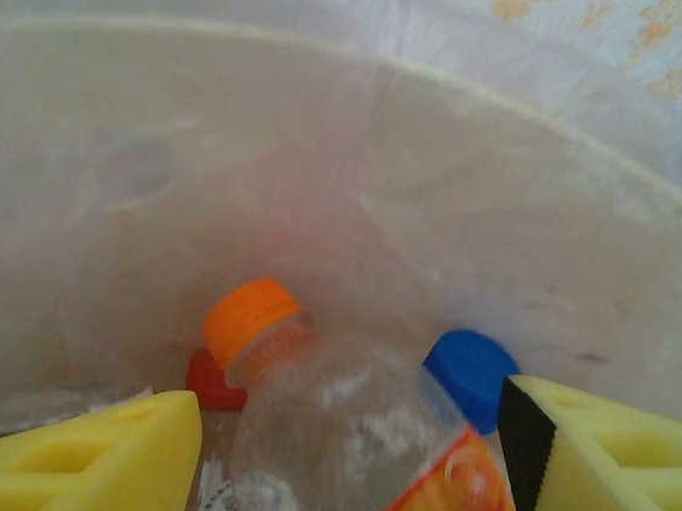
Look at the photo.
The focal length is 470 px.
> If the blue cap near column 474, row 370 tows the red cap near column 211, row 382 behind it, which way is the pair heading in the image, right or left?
Right
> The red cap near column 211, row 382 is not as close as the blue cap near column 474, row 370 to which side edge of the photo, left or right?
Right
